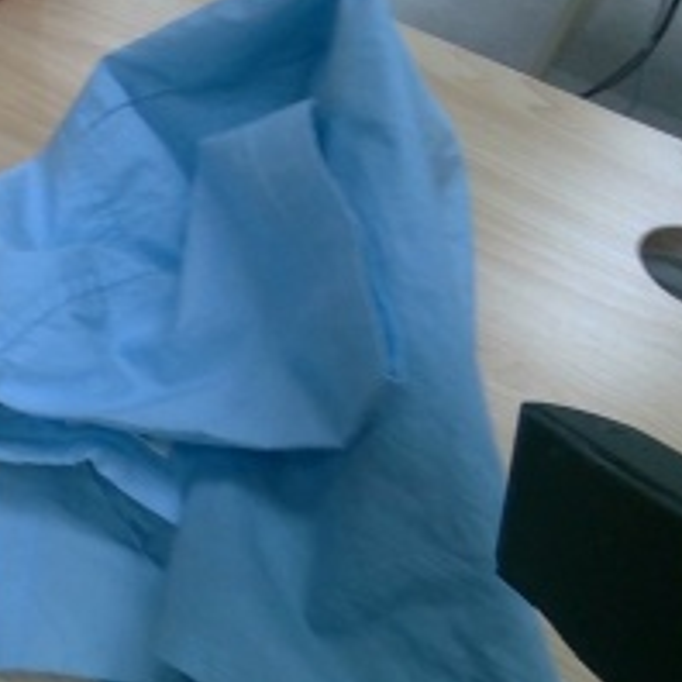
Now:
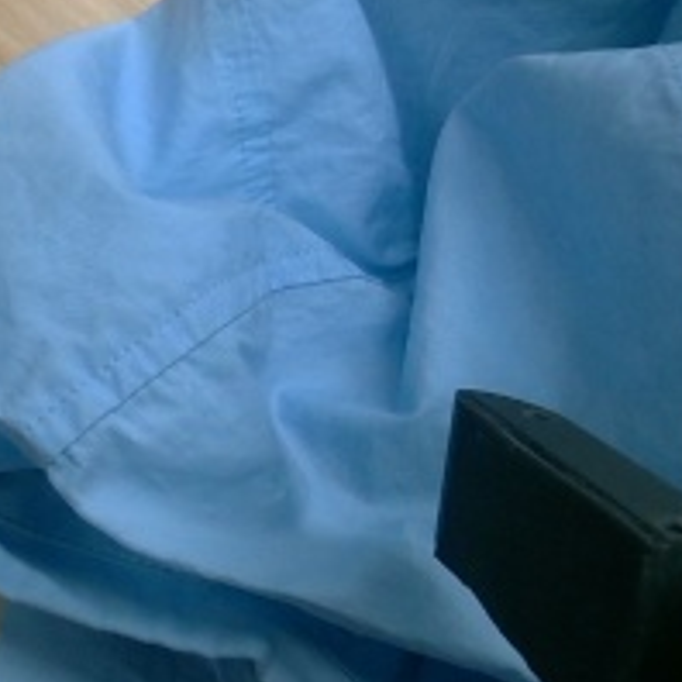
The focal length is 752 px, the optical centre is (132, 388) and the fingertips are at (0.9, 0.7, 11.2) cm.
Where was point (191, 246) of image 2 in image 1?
[39, 269]
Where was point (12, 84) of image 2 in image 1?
out of view
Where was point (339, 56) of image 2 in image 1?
[139, 155]
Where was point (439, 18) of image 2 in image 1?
[201, 119]
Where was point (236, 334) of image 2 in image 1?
[70, 308]
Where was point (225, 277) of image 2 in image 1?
[61, 281]
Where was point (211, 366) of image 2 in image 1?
[53, 324]
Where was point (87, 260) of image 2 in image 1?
out of view
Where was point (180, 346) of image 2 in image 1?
[35, 316]
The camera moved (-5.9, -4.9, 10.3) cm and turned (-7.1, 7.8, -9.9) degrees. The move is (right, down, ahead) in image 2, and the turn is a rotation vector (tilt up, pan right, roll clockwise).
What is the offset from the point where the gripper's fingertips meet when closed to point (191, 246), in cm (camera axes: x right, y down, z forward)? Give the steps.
In image 1: (39, 269)
Lens distortion: small
Without the rotation = (39, 269) rotated by (7.1, -7.8, 9.9) degrees = (-40, 143)
Parallax in x = -40 - 191 = -231 px
Pixels from centre = -40 - 132 = -172 px
Depth = (focal length · move right - pixels from centre · move ahead) / parallax = (752 · (-5.9) - (-172) · 10.3) / (-231) = (-4436.8 - (-1771.6)) / (-231) = -2665.2 / (-231) = 11.5 cm
Right of the camera = (x - centre x) · depth / focal length = (191 - 132) · 11.5 / 752 = 0.9 cm
Down from the camera = (y - centre y) · depth / focal length = (246 - 388) · 11.5 / 752 = -2.2 cm
From the fingertips = (right, down, depth) - fingertips = (0.9, -2.2, 11.5) - (0.9, 0.7, 11.2) = (0.0, -2.9, 0.3) cm
Between the fingers? no
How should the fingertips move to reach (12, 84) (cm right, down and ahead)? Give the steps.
In image 1: out of view, so can't triangulate
Estimated depth ≈ 13.3 cm
Right of the camera = (x - centre x) · depth / focal length = (12 - 132) · 13.3 / 752 = -2.1 cm
Down from the camera = (y - centre y) · depth / focal length = (84 - 388) · 13.3 / 752 = -5.4 cm
From the fingertips = (right, down, depth) - fingertips = (-2.1, -5.4, 13.3) - (0.9, 0.7, 11.2) = (-3.0, -6.1, 2.1) cm
Between the fingers? no
